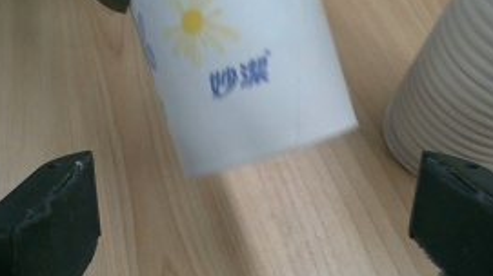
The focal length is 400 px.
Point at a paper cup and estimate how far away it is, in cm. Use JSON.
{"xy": [230, 13], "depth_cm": 9.5}
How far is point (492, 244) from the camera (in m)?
0.071
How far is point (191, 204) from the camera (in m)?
0.200
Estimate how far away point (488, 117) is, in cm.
15.6
